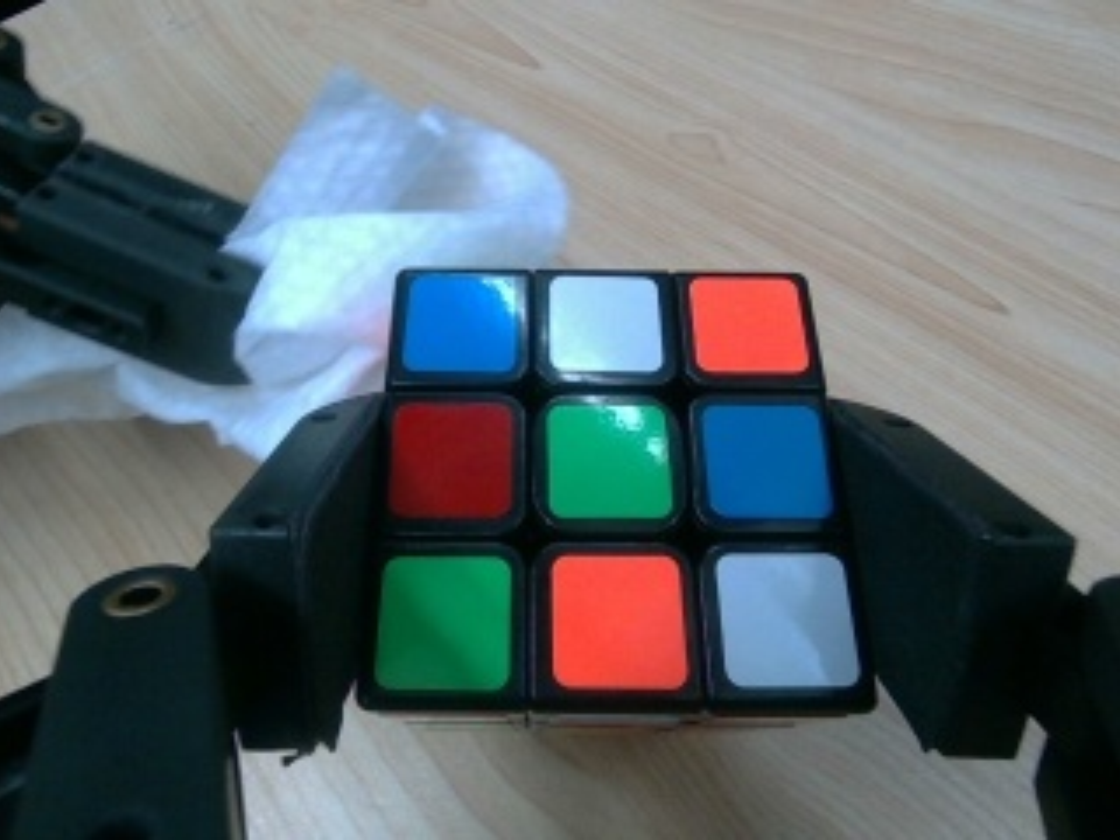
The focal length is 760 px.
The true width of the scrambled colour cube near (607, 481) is 0.049 m.
